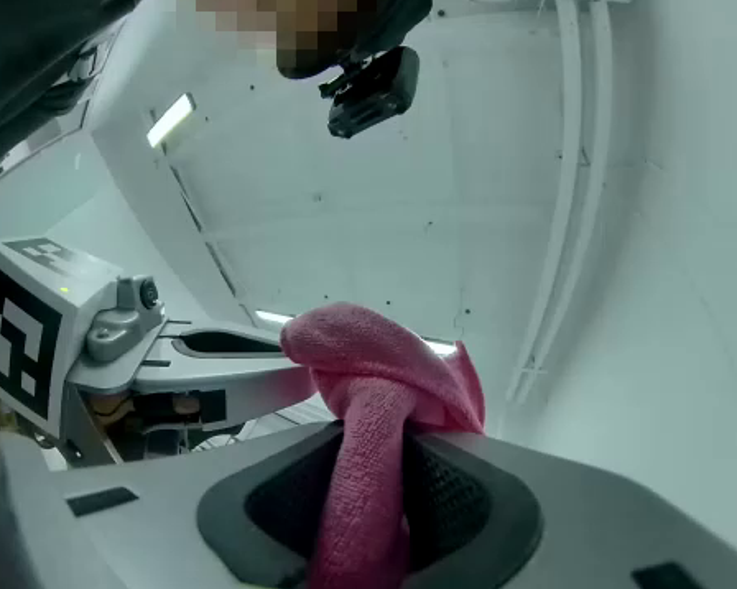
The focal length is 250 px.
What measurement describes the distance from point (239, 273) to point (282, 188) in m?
2.271

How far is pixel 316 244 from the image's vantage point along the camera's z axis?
3.157 m

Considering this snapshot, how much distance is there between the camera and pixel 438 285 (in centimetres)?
281.8

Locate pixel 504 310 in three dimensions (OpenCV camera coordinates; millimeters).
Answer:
(1546, 173, 2629)

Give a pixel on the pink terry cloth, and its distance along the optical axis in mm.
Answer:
(367, 374), 99 mm

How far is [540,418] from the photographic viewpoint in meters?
2.483

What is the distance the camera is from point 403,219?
2449 millimetres

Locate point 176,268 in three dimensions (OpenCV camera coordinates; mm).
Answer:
(-3334, -463, 3724)

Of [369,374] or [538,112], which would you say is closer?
[369,374]

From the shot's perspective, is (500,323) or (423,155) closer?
(423,155)

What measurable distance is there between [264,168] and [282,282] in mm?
1840

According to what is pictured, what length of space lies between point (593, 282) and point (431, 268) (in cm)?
157.7

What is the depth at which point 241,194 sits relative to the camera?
3.162m

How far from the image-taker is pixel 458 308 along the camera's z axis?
2.907 meters

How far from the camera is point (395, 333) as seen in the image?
0.102m

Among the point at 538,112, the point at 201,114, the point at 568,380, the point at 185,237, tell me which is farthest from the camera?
the point at 185,237

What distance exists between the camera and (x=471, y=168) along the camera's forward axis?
189.0cm

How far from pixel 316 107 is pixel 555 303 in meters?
2.762
